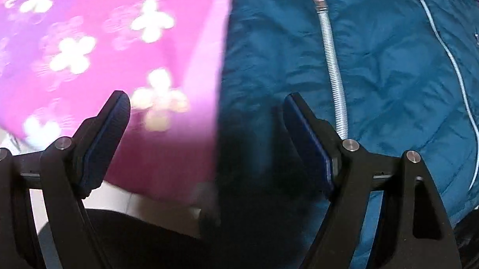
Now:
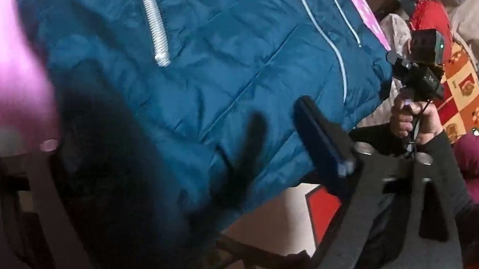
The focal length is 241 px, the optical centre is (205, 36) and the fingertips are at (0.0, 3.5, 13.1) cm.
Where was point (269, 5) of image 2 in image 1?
[431, 93]
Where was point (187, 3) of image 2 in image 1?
[367, 95]
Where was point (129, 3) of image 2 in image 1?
[322, 97]
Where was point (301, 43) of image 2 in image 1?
[449, 132]
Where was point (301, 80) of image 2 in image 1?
[440, 170]
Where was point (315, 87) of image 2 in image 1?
[449, 176]
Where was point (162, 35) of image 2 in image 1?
[344, 128]
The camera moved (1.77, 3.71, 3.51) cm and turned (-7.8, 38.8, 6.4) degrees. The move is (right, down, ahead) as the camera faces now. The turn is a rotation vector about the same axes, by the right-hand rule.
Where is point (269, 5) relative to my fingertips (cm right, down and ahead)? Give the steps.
Same point in image 1: (431, 93)
Lens distortion: too large to triangulate
Depth by eye ≈ 22.4 cm
Right of the camera ≈ 6.1 cm
Down from the camera ≈ -2.9 cm
From the fingertips = (right, down, depth) − fingertips = (6.1, -2.9, 22.4) − (0.0, 3.5, 13.1) = (6.1, -6.4, 9.3) cm
Between the fingers? no
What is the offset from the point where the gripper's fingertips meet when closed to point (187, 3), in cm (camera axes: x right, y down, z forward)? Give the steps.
Same point in image 1: (367, 95)
Lens distortion: too large to triangulate
Depth by eye ≈ 17.2 cm
Right of the camera = (x − centre x) × depth / focal length = (187 − 205) × 17.2 / 241 = -1.3 cm
Down from the camera = (y − centre y) × depth / focal length = (3 − 36) × 17.2 / 241 = -2.4 cm
From the fingertips = (right, down, depth) − fingertips = (-1.3, -2.4, 17.2) − (0.0, 3.5, 13.1) = (-1.3, -5.9, 4.1) cm
Between the fingers? no
